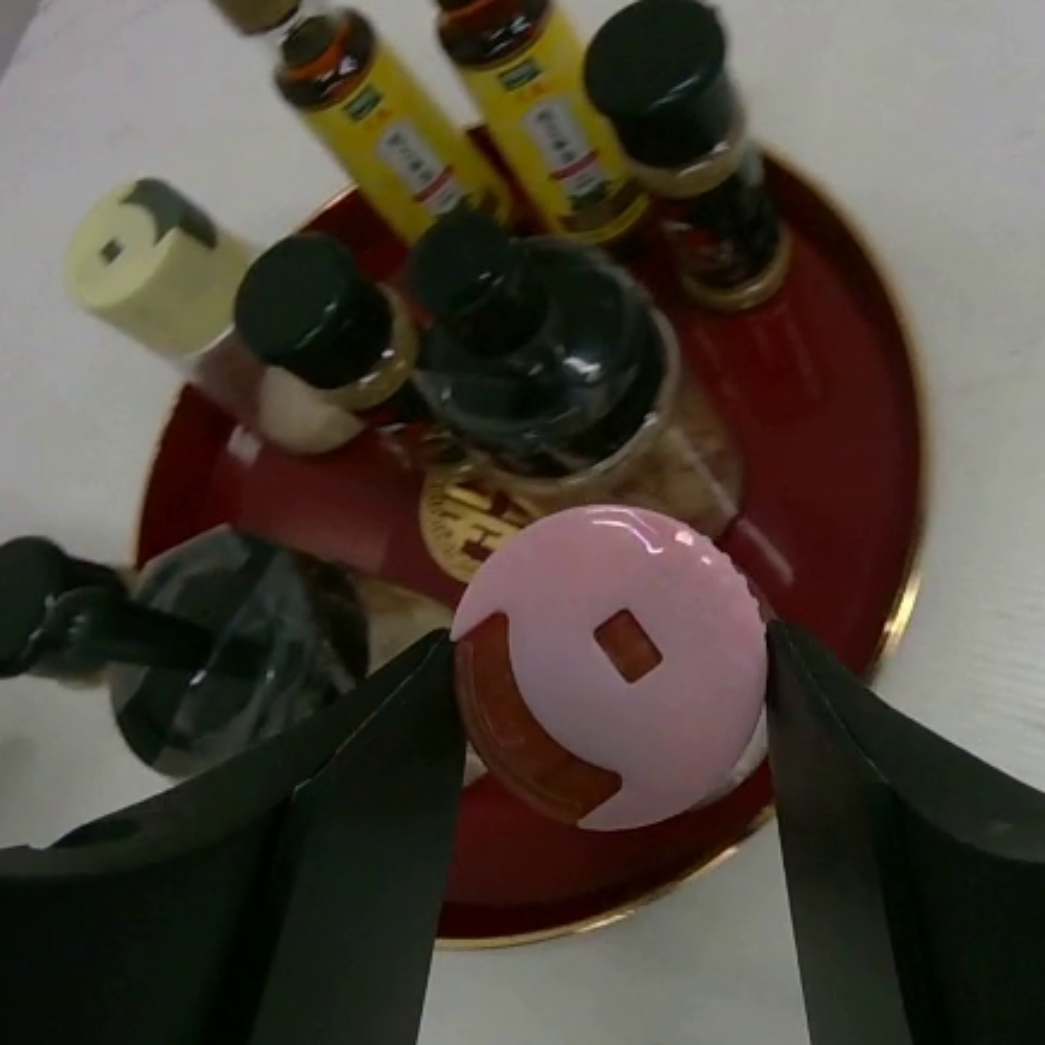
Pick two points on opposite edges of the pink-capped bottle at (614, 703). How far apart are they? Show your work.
Real size ≈ 4.6 cm
Edge pixels: (595, 505), (627, 828)
Apparent size = √((627 - 595)² + (828 - 505)²) = 325 px
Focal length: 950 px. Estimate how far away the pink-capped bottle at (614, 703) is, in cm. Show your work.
Depth = focal length × real size / apparent size = 950 × 4.6 / 325 = 13.4 cm
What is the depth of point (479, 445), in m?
0.23
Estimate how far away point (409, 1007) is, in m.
0.10
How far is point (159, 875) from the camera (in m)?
0.06
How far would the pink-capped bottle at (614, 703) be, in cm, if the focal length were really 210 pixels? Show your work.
Depth = focal length × real size / apparent size = 210 × 4.6 / 325 = 3.0 cm
